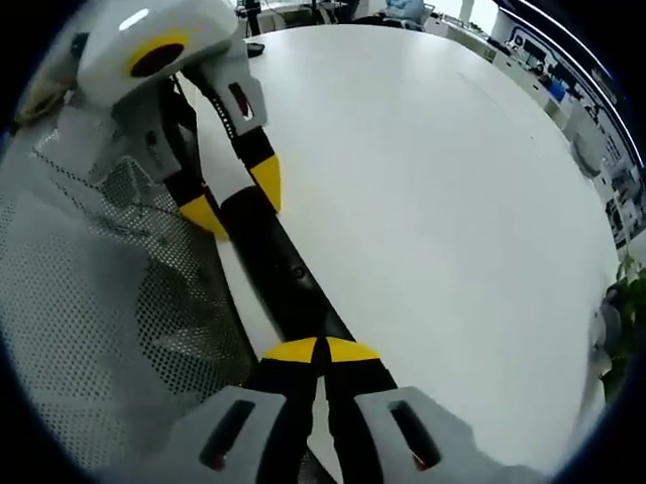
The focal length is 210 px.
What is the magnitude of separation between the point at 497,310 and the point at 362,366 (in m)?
0.162

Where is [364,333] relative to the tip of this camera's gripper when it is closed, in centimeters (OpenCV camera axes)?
(2.0, 1.0, 1.3)

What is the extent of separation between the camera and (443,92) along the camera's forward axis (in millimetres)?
258

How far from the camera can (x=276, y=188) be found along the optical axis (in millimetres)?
148

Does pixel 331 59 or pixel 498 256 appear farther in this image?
pixel 331 59

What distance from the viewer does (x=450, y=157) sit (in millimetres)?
198

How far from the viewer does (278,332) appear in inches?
5.43

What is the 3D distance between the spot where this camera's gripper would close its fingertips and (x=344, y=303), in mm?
24

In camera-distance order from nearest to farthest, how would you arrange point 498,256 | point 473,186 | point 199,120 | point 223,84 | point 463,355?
point 223,84
point 463,355
point 498,256
point 473,186
point 199,120

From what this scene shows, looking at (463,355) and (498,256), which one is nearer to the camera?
(463,355)

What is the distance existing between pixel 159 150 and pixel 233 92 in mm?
56

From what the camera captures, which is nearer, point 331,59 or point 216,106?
point 216,106

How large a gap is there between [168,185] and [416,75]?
428mm

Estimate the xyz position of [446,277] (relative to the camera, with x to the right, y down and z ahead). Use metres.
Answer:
(0.104, 0.030, 0.153)

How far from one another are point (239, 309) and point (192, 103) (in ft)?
1.150

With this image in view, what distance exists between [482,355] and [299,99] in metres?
0.354

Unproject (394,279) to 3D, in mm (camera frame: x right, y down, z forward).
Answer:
(56, 29, 154)

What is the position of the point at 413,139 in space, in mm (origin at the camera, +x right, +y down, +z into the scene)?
(105, -117, 206)

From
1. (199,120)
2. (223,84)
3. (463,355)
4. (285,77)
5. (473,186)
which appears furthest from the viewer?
(285,77)

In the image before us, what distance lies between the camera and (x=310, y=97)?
236 mm

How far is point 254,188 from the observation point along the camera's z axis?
0.165 m

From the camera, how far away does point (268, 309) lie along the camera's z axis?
0.135 metres

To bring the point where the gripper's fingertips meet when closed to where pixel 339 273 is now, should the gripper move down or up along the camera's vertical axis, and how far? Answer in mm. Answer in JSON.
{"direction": "up", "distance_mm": 32}

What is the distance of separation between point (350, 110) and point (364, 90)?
0.213 ft

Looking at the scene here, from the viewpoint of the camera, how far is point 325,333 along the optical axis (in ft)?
0.412

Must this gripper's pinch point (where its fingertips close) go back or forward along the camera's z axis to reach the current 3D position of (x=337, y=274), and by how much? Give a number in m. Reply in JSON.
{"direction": "forward", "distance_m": 0.028}

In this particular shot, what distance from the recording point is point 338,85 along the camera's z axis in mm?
248
